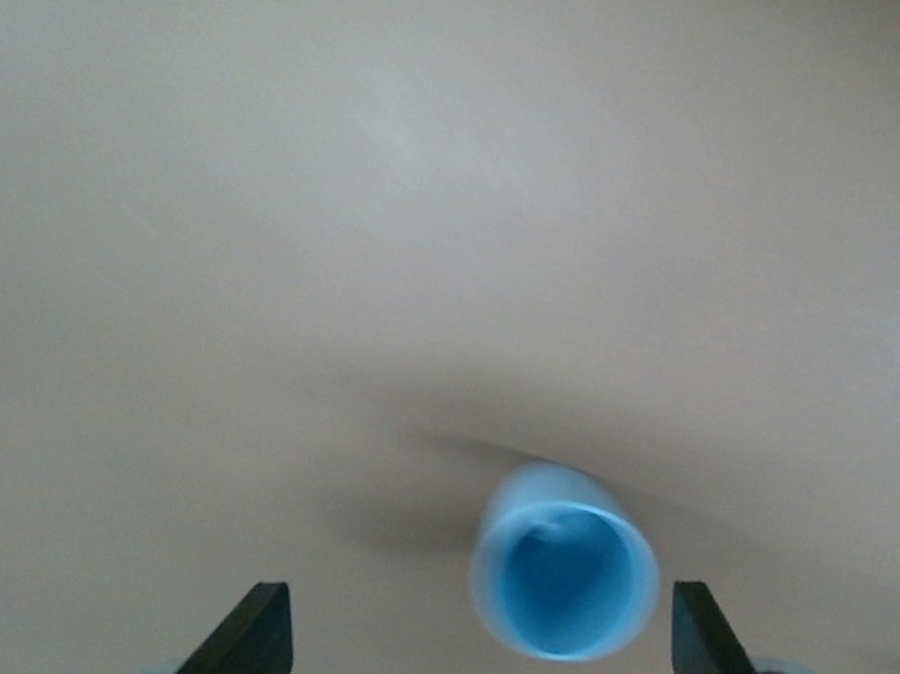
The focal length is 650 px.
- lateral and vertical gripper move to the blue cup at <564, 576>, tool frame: 1.4 in right, 3.7 in down
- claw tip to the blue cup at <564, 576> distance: 9.6 in
